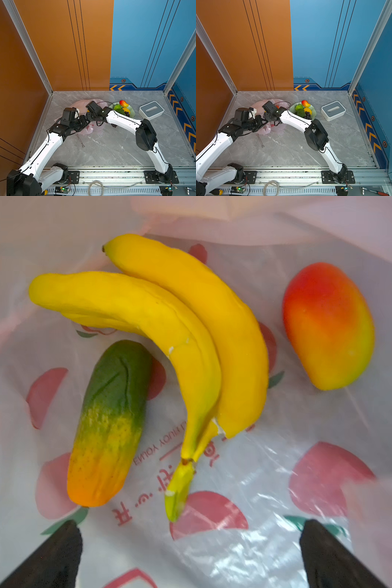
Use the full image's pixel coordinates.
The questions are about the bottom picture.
Question: How far off is the red-orange mango near x=327, y=326 from whoever took this picture, in meters?
Answer: Close to 0.160m.

Question: Tell me the actual length of the red-orange mango near x=327, y=326. Give it in meters.
Answer: It's about 0.079m long.

